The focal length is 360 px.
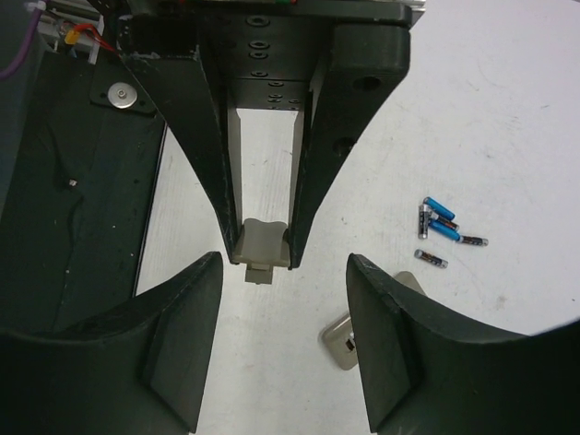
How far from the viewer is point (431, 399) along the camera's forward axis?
2.56 inches

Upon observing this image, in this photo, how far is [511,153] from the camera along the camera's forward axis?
0.497 meters

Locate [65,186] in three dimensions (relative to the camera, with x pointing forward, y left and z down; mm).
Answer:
(367, 228, -32)

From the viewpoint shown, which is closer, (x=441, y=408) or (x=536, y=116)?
(x=441, y=408)

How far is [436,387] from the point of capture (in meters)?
0.062

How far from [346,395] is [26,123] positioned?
0.445 m

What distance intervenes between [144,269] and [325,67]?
0.334 m

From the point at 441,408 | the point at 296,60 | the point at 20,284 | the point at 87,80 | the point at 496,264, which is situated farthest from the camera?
the point at 496,264

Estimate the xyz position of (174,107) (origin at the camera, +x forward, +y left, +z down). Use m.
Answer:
(0.113, 0.036, -0.035)

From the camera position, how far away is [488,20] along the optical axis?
52.3cm

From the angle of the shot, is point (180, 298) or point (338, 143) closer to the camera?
point (180, 298)

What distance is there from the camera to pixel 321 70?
10.9 cm

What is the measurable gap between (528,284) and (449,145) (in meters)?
0.211

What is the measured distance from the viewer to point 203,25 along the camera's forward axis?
0.317 ft

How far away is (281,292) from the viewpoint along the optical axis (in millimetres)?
402

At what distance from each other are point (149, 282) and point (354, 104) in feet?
1.072

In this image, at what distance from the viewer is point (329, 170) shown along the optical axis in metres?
0.140

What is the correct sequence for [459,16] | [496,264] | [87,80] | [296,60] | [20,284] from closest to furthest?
[296,60], [20,284], [87,80], [496,264], [459,16]

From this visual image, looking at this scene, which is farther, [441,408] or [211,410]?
[211,410]

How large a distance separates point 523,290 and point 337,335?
26.8 cm

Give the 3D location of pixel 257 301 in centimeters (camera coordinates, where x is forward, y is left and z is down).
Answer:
(39.6, 3.5, 9.2)

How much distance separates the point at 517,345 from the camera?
0.139 feet

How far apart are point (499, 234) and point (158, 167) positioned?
0.433 meters
